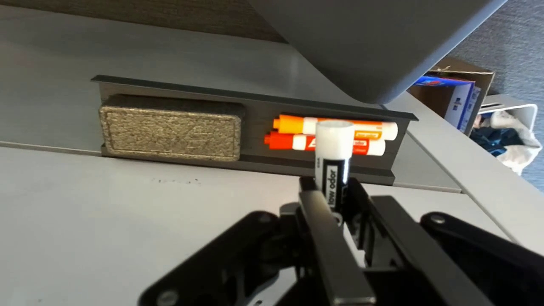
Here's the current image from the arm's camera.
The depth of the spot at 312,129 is 30.1 cm.
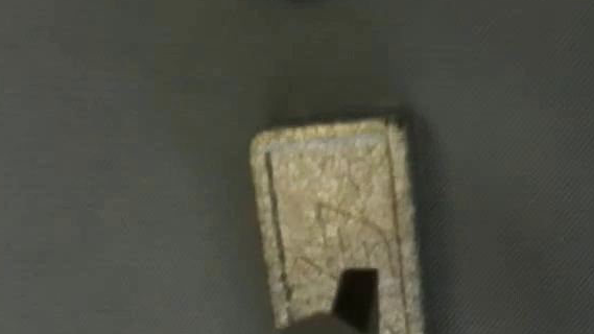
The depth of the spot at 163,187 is 28.7 cm.
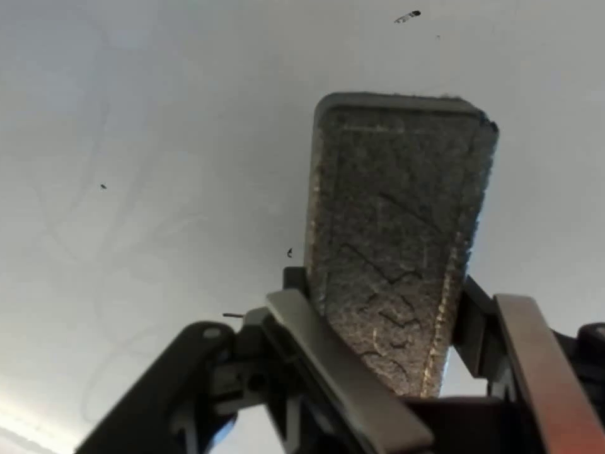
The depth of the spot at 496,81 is 23.4 cm.
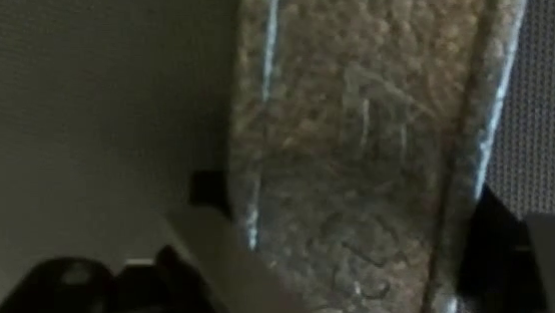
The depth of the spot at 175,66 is 17.3 cm.
